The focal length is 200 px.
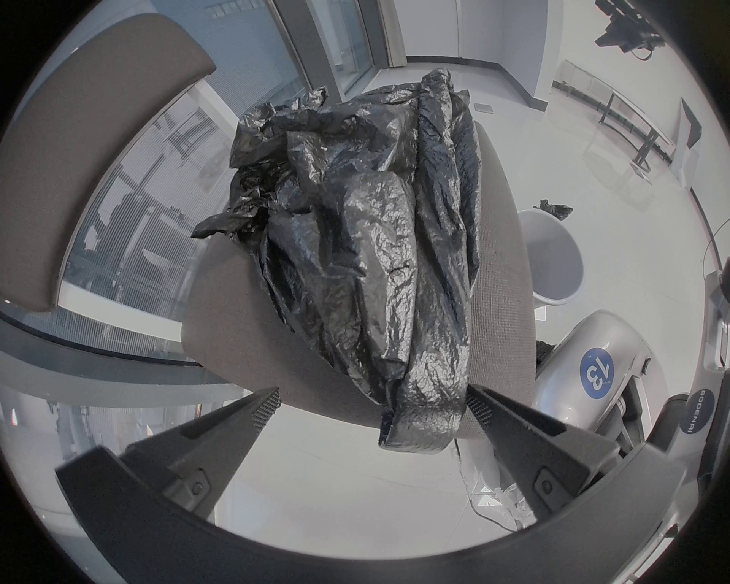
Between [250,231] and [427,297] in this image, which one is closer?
[427,297]

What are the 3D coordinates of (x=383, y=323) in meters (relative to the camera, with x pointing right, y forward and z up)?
(0.007, 0.075, -0.012)

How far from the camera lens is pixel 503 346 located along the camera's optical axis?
11.2 cm

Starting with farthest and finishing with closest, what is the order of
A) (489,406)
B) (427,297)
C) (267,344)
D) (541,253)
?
(541,253), (267,344), (427,297), (489,406)

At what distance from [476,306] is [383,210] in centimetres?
8.9

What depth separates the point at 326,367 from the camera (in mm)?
134

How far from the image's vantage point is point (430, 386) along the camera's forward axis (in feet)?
0.243

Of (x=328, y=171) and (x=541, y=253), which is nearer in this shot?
(x=328, y=171)

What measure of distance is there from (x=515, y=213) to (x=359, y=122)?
15.6cm

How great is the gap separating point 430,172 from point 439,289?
0.346 ft

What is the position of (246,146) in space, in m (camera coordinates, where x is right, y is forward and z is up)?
(-0.109, 0.138, 0.135)

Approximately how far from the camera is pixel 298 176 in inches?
4.91

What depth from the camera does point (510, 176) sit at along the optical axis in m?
0.655

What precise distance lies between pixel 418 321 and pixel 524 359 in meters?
0.096

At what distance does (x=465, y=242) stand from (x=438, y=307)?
0.195 ft

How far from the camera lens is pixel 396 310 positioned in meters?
0.078

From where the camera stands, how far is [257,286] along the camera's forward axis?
169mm

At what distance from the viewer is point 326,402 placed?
0.424 ft

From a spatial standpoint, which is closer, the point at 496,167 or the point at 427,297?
the point at 427,297

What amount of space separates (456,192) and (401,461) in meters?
0.632

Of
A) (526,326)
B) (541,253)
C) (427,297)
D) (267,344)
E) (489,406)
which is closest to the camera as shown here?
(489,406)

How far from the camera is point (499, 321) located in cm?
11.7

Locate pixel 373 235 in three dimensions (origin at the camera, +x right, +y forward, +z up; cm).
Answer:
(0.4, 8.2, 2.5)
